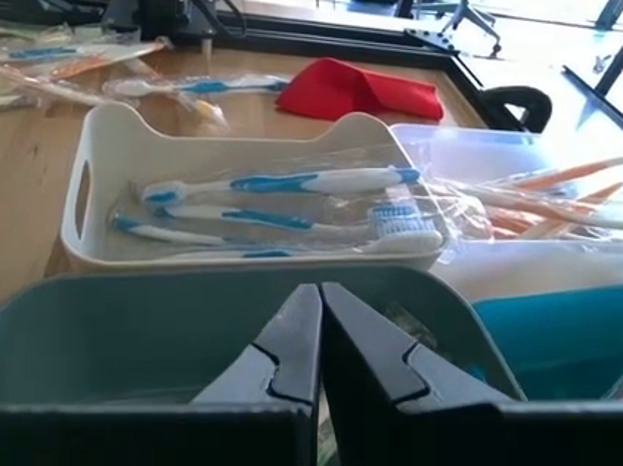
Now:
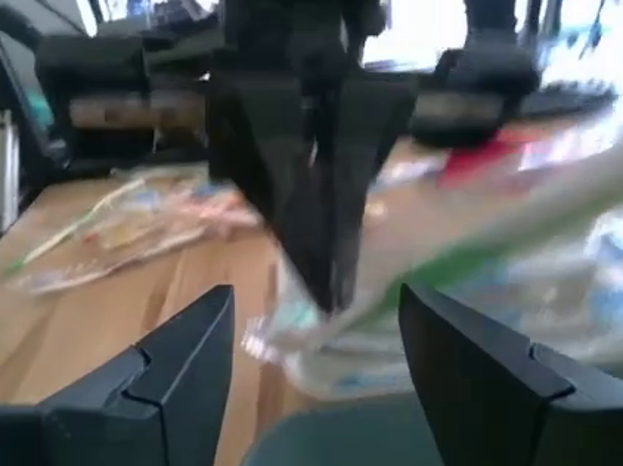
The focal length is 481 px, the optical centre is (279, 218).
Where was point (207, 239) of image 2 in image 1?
[21, 109]
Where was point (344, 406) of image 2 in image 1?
[115, 275]
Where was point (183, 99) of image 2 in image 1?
moved
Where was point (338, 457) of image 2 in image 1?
[105, 327]
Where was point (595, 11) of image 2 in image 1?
out of view
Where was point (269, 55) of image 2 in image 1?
moved
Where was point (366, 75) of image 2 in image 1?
moved
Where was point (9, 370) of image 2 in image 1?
out of view
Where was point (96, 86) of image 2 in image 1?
out of view
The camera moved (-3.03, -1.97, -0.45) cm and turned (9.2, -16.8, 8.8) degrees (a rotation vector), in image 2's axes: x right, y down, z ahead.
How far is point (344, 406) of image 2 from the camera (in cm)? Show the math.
Same point in image 1: (115, 275)
Lens distortion: small
With the camera's turn undone = (115, 275) rotated by (-9.2, 16.8, -8.8) degrees = (275, 364)
Shift in x = 275 − 344 = -69 px
Pixels from centre = 275 − 279 = -4 px
Depth = (focal length × move right − pixels from centre × move ahead) ÷ shift = (481 × (-3.03) − (-4) × (-0.45)) ÷ (-69) = (-1457.43 − 1.8) ÷ (-69) = -1459.23 ÷ (-69) = 21.1 cm
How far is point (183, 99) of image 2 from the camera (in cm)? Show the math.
Same point in image 1: it moved, so can't triangulate
Depth by eye ≈ 17.7 cm
